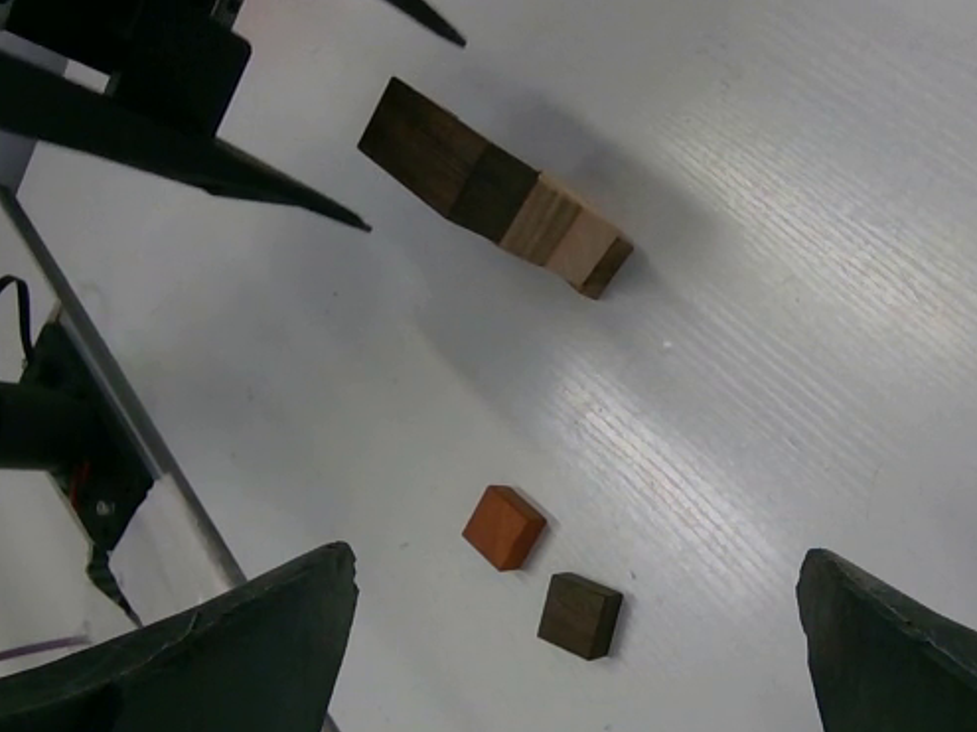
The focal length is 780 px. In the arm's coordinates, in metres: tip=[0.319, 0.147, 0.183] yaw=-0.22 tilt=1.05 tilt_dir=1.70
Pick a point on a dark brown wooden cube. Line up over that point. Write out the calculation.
Dark brown wooden cube: at (579, 614)
Where the gripper would land: (826, 547)
Error right in the image ≈ -0.103 m
Error up in the image ≈ -0.030 m
Image right, in the arm's axes = (cos(yaw), sin(yaw)) = (cos(-0.22), sin(-0.22)) = (0.976, -0.218)
Image up, in the arm's axes = (-sin(yaw), cos(yaw)) = (0.218, 0.976)
Move = error right × image right + error up × image up = -0.103 × (0.976, -0.218) + (-0.030) × (0.218, 0.976) = (-0.107, -0.007) m
Goal = tip + move = (0.319, 0.147) + (-0.107, -0.007) = (0.212, 0.140) m
Length of the move = √((-0.107)² + (-0.007)²) = 0.107 m
Lined up before the move (within 0.02 m)? 0.107 ≥ 0.02, so no
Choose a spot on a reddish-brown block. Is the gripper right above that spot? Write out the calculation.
Reddish-brown block: at (504, 525)
Where the gripper would land: (826, 547)
Error right in the image ≈ -0.143 m
Error up in the image ≈ 0.008 m
Image right, in the arm's axes = (cos(yaw), sin(yaw)) = (cos(-0.22), sin(-0.22)) = (0.976, -0.218)
Image up, in the arm's axes = (-sin(yaw), cos(yaw)) = (0.218, 0.976)
Move = error right × image right + error up × image up = -0.143 × (0.976, -0.218) + 0.008 × (0.218, 0.976) = (-0.138, 0.039) m
Goal = tip + move = (0.319, 0.147) + (-0.138, 0.039) = (0.181, 0.186) m
Length of the move = √((-0.138)² + 0.039²) = 0.143 m
Lined up (within 0.02 m)? 0.143 ≥ 0.02, so no
